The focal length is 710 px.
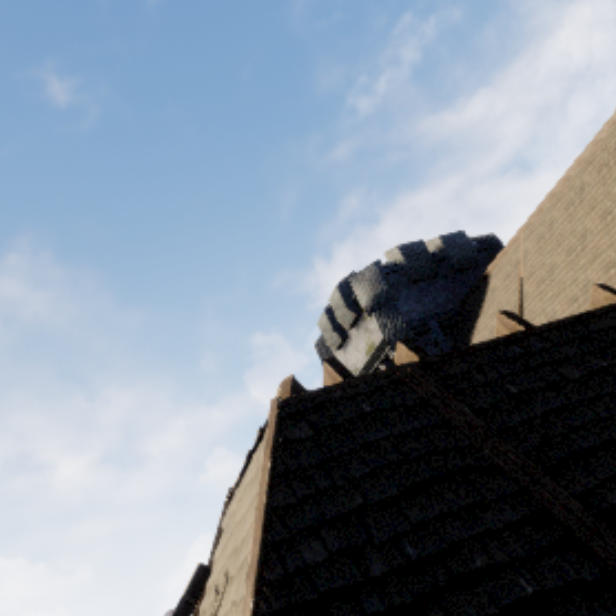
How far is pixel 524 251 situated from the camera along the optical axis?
26.5m

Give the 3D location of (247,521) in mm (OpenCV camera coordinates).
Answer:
(-542, 1859, 6058)

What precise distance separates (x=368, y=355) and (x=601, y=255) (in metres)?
13.4

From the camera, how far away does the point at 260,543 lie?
489 cm

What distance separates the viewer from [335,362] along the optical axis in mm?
7227

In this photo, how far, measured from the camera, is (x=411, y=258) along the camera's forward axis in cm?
3173

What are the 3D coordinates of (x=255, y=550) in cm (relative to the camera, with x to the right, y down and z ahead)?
(-37, 169, 485)

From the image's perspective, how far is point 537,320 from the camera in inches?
938

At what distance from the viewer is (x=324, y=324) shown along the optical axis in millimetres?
34978

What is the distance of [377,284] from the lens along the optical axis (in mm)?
30857

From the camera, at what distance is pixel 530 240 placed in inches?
1033

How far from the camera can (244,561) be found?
18.5 ft

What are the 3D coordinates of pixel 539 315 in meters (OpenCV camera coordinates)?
(7.34, 0.30, 23.77)
